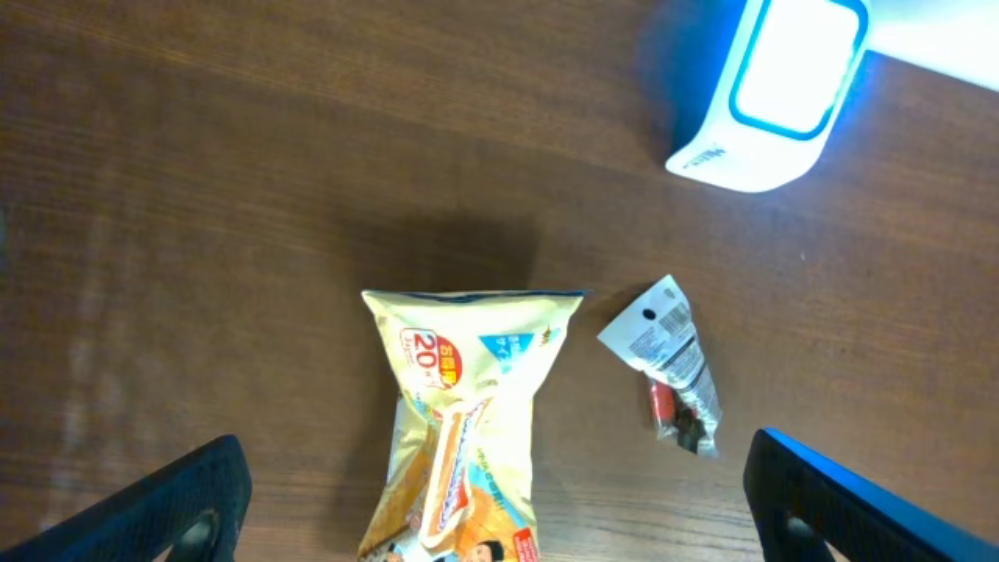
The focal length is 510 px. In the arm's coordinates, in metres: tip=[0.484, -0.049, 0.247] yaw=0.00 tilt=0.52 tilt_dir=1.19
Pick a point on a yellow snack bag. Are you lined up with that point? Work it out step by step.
Yellow snack bag: at (473, 342)
Spot straight below the gripper: (429, 351)
Error right in the picture ≈ 0.026 m
Error up in the picture ≈ 0.005 m
Picture right, in the arm's axes = (cos(yaw), sin(yaw)) = (cos(0.00), sin(0.00)) = (1.000, 0.000)
Picture up, in the arm's axes = (-sin(yaw), cos(yaw)) = (0.000, 1.000)
Move = error right · picture right + error up · picture up = 0.026 · (1.000, 0.000) + 0.005 · (0.000, 1.000) = (0.026, 0.005) m
Goal = tip + move = (0.484, -0.049) + (0.026, 0.005) = (0.510, -0.044) m
Distance to move = √(0.026² + 0.005²) = 0.026 m
Lined up (within 0.02 m)? 0.026 ≥ 0.02, so no
